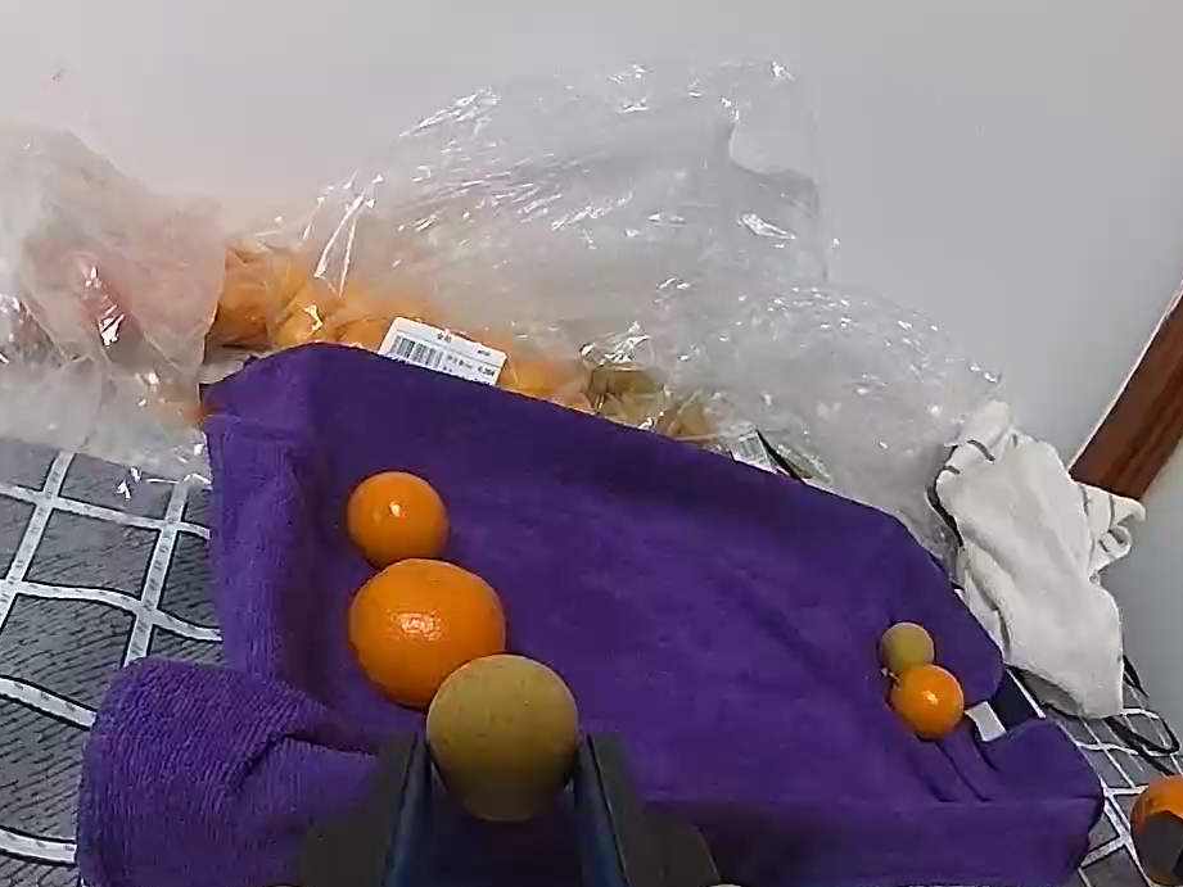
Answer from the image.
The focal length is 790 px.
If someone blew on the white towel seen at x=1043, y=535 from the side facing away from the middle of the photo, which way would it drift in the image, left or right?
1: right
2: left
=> 2
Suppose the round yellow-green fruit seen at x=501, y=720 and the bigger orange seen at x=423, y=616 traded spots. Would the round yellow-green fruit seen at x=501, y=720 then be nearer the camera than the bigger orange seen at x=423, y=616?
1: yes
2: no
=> 2
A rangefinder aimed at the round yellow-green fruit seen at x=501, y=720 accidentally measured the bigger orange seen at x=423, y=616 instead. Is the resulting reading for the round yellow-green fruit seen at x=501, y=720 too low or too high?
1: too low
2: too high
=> 2
